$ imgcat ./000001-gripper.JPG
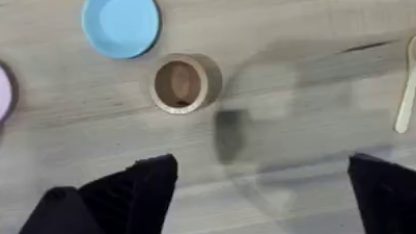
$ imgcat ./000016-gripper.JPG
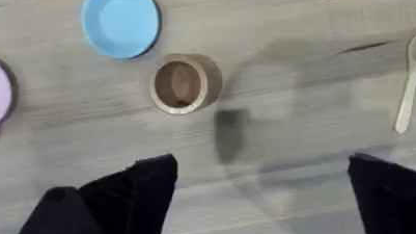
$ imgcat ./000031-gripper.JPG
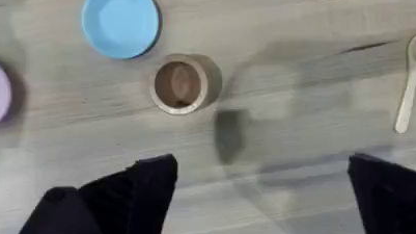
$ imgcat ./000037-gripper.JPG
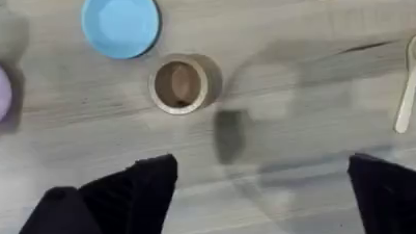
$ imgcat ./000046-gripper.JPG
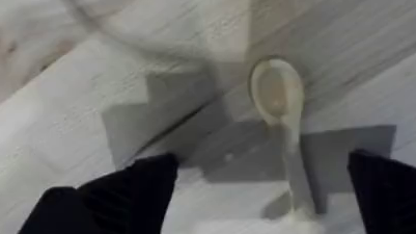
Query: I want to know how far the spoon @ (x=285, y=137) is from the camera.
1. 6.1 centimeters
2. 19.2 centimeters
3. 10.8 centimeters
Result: 2
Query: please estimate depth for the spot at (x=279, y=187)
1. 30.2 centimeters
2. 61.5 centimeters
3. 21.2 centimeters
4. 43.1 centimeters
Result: 3
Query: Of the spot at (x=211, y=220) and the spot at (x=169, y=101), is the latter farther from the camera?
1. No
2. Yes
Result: 1
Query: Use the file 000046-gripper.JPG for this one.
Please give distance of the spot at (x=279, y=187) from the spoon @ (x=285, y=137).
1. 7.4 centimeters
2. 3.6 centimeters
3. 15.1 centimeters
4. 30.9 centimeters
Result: 2
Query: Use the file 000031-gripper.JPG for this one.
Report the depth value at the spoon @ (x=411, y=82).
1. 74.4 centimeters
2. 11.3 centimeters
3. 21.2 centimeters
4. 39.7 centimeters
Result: 4
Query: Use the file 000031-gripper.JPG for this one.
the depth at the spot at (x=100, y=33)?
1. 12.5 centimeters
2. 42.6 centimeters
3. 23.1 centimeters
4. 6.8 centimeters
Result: 2
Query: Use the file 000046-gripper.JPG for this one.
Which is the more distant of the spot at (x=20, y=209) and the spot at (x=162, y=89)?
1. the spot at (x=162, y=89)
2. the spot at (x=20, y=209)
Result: 2
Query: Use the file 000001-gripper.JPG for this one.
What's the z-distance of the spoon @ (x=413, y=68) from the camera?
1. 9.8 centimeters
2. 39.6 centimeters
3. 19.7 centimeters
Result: 2
